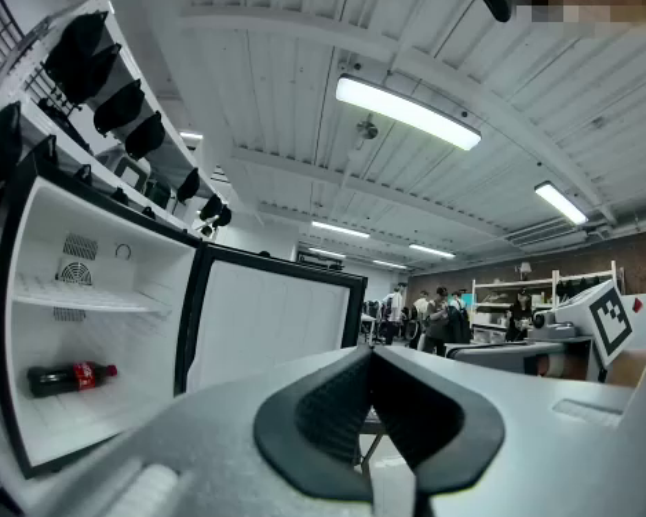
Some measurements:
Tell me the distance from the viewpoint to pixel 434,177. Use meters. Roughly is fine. 2.36 meters
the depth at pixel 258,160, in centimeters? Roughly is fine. 280 centimeters
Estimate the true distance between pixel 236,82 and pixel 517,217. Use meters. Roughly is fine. 4.44 meters
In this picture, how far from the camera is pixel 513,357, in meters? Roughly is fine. 0.12 meters
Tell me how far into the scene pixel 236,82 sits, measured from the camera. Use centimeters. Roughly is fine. 165 centimeters
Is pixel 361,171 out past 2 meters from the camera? Yes
